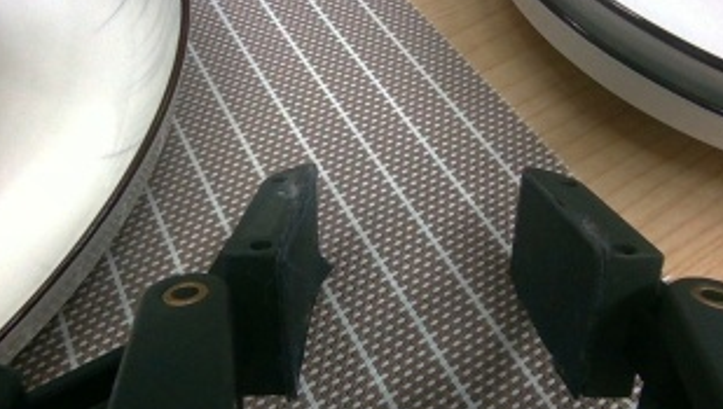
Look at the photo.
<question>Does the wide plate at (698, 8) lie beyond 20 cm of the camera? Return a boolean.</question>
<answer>false</answer>
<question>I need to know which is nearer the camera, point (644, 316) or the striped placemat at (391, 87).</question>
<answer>point (644, 316)</answer>
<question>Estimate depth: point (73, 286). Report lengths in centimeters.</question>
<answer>8.7 cm, roughly.</answer>
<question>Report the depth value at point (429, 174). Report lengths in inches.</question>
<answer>Depth: 4.8 in.</answer>
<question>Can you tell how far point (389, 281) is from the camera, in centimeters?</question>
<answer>It's roughly 10.8 cm from the lens.</answer>
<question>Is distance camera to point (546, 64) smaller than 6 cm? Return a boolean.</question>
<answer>false</answer>
